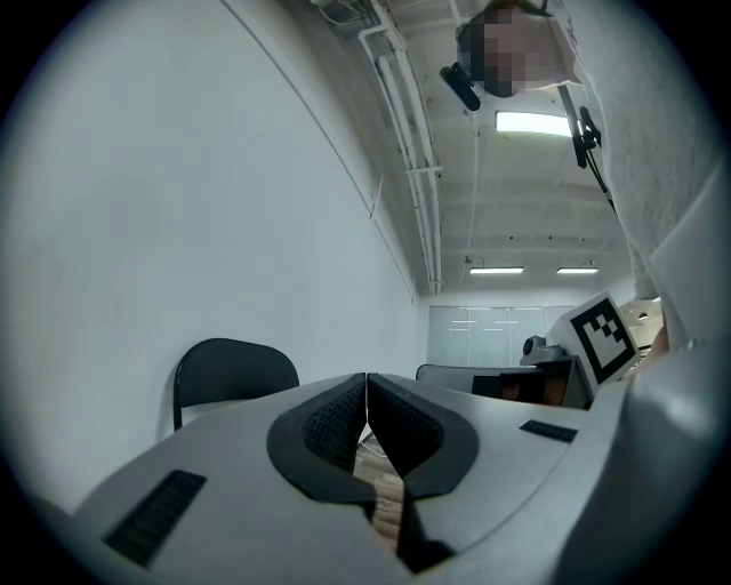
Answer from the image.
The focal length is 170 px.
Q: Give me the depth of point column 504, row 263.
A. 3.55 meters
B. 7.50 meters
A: A. 3.55 meters
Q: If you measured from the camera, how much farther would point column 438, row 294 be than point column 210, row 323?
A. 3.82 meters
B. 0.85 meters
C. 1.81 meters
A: A. 3.82 meters
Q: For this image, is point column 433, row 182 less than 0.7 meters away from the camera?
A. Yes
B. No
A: B. No
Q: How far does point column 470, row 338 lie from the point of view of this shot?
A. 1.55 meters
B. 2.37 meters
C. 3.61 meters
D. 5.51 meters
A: C. 3.61 meters
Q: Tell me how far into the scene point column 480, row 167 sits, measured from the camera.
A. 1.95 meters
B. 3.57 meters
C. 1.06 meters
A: A. 1.95 meters
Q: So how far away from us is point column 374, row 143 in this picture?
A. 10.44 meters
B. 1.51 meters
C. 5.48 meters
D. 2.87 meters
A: B. 1.51 meters
